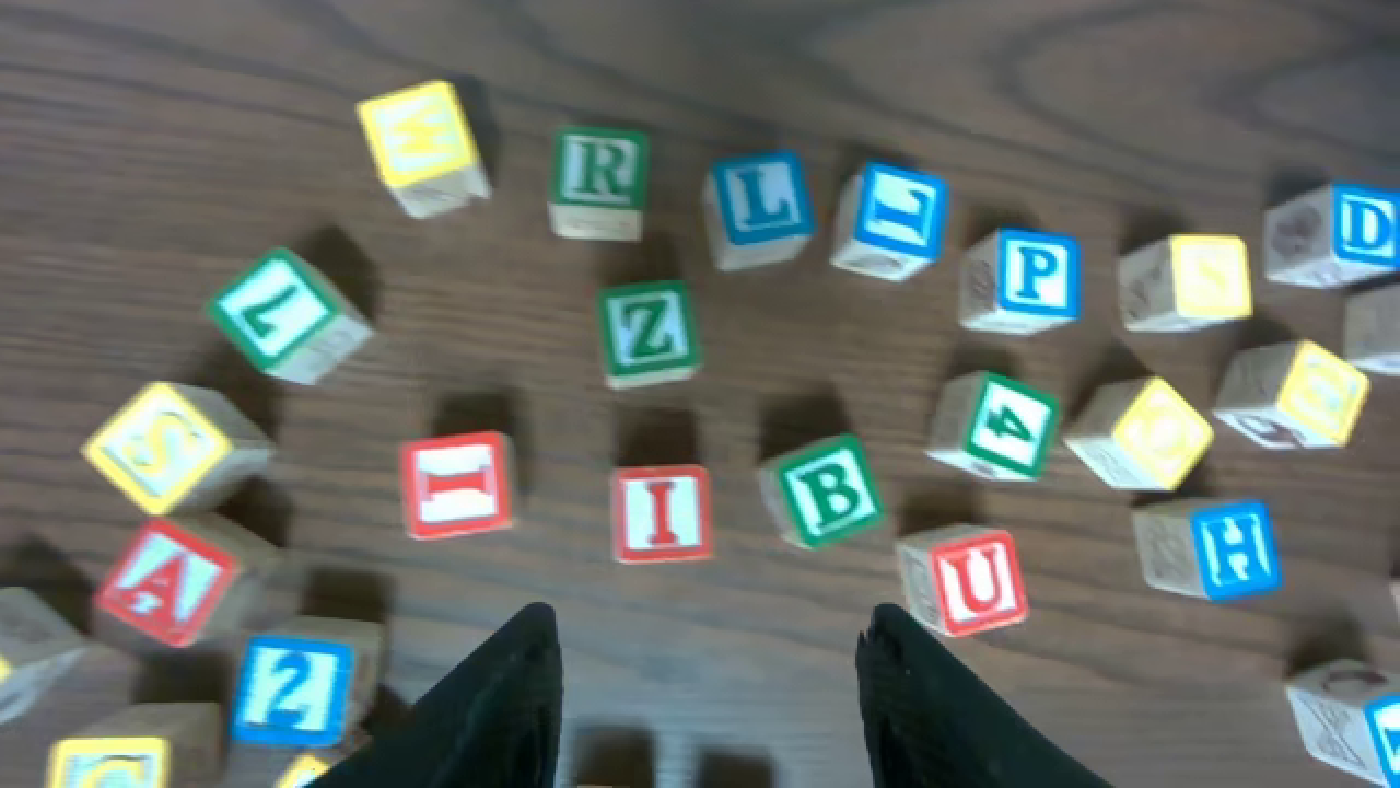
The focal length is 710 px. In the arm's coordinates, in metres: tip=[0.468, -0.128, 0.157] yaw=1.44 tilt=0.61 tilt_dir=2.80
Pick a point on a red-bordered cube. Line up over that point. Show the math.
Red-bordered cube: pixel (663, 535)
Where the gripper would land: (641, 560)
Error right in the image ≈ 0.007 m
Error up in the image ≈ 0.008 m
Image right, in the arm's axes = (cos(yaw), sin(yaw)) = (cos(1.44), sin(1.44)) = (0.130, 0.991)
Image up, in the arm's axes = (-sin(yaw), cos(yaw)) = (-0.991, 0.130)
Move = error right × image right + error up × image up = 0.007 × (0.130, 0.991) + 0.008 × (-0.991, 0.130) = (-0.007, 0.008) m
Target = tip + move = (0.468, -0.128) + (-0.007, 0.008) = (0.461, -0.120) m
Length of the move = √((-0.007)² + 0.008²) = 0.011 m
Lined up already (within 0.02 m)? 0.011 < 0.02, so yes
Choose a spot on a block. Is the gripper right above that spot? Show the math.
Block: pixel (178, 449)
Where the gripper would land: (641, 560)
Error right in the image ≈ -0.140 m
Error up in the image ≈ 0.033 m
Image right, in the arm's axes = (cos(yaw), sin(yaw)) = (cos(1.44), sin(1.44)) = (0.130, 0.991)
Image up, in the arm's axes = (-sin(yaw), cos(yaw)) = (-0.991, 0.130)
Move = error right × image right + error up × image up = -0.140 × (0.130, 0.991) + 0.033 × (-0.991, 0.130) = (-0.051, -0.134) m
Target = tip + move = (0.468, -0.128) + (-0.051, -0.134) = (0.417, -0.262) m
Length of the move = √((-0.051)² + (-0.134)²) = 0.143 m
Lined up (within 0.02 m)? 0.143 ≥ 0.02, so no
